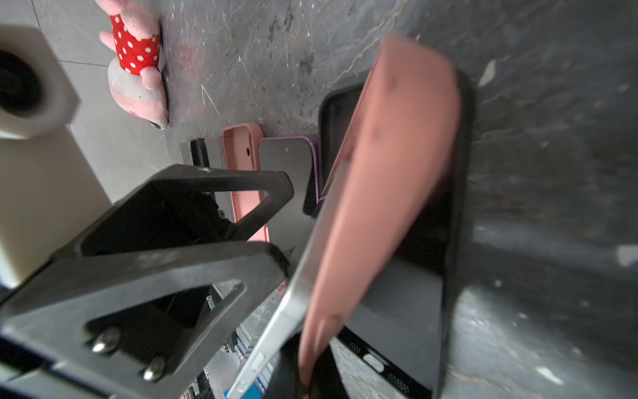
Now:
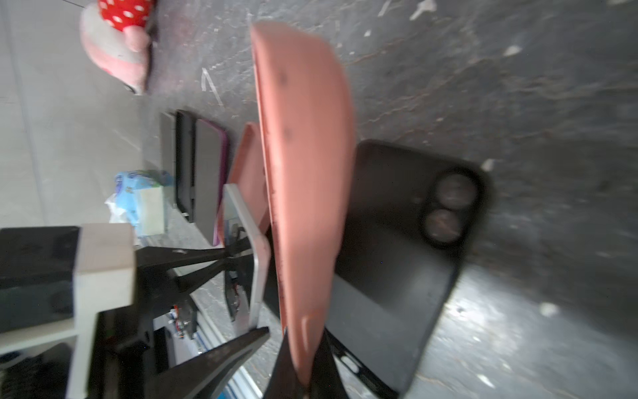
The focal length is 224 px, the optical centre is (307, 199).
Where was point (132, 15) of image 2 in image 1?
[143, 58]
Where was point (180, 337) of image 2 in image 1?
[225, 351]
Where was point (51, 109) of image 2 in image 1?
[100, 159]
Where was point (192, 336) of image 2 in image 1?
[234, 349]
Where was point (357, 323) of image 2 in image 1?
[375, 315]
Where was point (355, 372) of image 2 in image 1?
[379, 371]
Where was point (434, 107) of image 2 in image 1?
[410, 27]
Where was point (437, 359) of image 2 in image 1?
[475, 350]
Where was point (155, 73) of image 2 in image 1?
[171, 105]
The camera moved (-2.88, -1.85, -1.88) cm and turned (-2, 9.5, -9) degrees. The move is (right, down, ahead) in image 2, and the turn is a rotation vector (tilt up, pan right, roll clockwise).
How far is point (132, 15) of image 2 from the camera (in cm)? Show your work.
Match in image 1: (143, 58)
Lens distortion: small, but non-square pixels can throw off triangulation
Depth ≈ 34.0 cm
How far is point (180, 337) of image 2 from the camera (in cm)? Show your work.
Match in image 1: (225, 351)
Lens distortion: small, but non-square pixels can throw off triangulation
Depth ≈ 45.3 cm
